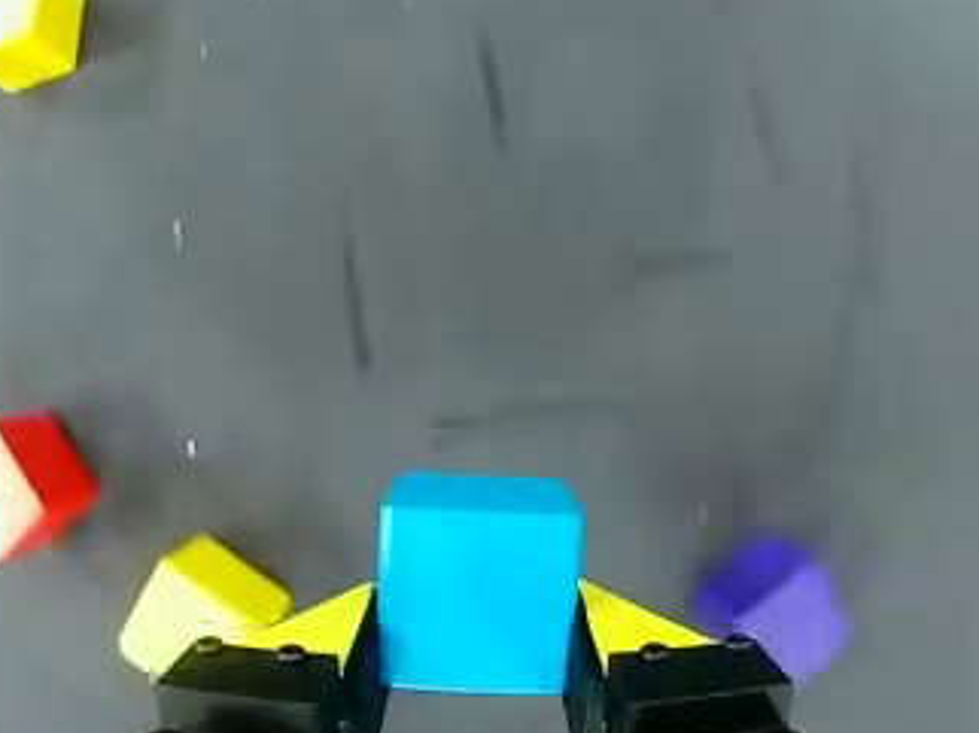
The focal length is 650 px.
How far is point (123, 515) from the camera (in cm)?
15.8
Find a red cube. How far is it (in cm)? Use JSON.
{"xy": [22, 485], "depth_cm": 12.7}
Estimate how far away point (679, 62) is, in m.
0.176
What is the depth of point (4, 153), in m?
0.158
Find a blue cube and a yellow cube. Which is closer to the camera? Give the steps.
Blue cube: pixel (481, 555), depth ≈ 8.5 cm
Yellow cube: pixel (28, 13), depth ≈ 13.1 cm
Comparison: 8.5 < 13.1
Closer to the camera: blue cube
